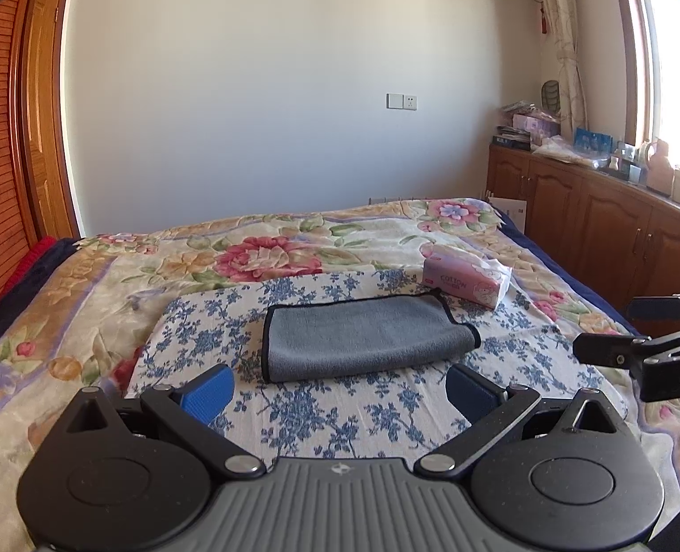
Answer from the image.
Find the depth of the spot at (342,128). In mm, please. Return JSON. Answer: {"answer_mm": 1610}
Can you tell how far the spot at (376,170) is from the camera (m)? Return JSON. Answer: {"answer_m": 1.744}
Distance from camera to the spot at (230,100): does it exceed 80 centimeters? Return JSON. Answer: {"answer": true}
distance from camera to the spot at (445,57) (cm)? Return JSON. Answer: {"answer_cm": 148.6}
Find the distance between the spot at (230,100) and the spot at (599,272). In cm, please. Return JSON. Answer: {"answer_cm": 188.7}
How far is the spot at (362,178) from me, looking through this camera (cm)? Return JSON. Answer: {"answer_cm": 175.0}
